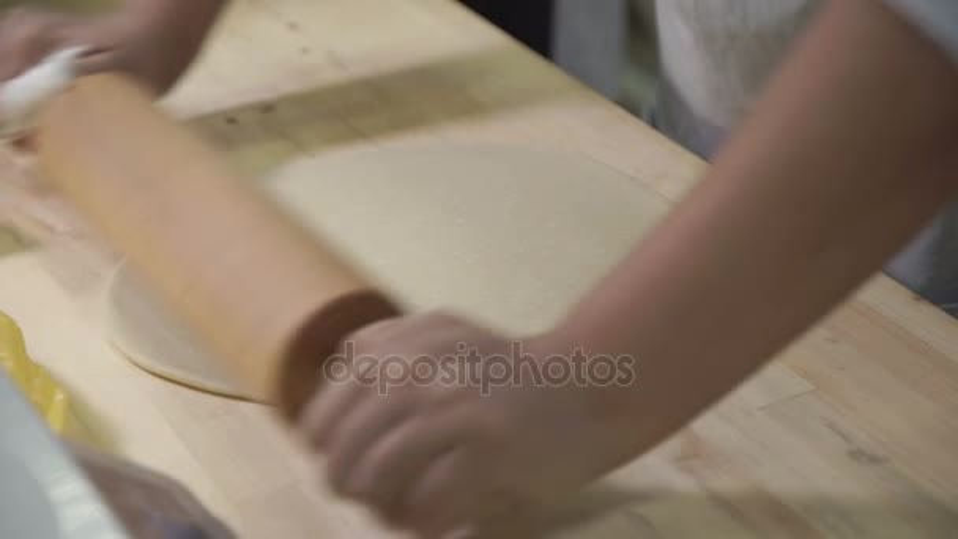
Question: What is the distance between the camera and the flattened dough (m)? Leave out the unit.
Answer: 1.32

